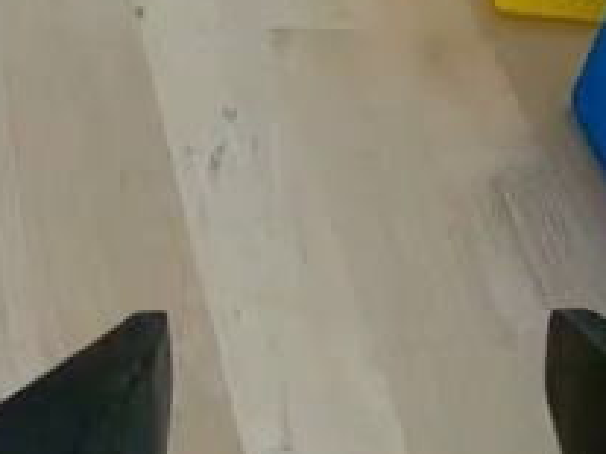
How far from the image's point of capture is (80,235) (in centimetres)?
26.7

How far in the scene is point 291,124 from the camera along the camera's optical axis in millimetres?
316

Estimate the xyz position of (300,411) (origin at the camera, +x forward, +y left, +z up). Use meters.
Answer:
(0.261, 0.001, -0.050)

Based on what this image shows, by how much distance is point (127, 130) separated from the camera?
29.2cm

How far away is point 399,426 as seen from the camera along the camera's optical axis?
269 mm

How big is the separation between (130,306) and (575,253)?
156 millimetres

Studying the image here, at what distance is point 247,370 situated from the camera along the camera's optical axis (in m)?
0.26

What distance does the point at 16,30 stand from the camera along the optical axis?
298 millimetres

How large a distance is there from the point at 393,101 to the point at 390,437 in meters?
0.13

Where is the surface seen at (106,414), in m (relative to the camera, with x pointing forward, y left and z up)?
(0.079, 0.016, -0.015)

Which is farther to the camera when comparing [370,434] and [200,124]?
[200,124]

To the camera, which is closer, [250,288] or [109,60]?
[250,288]

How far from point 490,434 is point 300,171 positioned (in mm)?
99

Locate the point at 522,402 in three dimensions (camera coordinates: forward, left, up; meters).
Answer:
(0.287, -0.065, -0.052)

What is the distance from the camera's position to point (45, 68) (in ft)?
0.96

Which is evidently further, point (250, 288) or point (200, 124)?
point (200, 124)

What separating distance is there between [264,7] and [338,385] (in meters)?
0.15

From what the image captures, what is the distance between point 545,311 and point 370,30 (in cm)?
12.2

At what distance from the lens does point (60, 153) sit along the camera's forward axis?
279mm

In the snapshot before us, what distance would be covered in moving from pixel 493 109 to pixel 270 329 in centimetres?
13.6

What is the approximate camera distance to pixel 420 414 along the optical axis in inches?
10.76
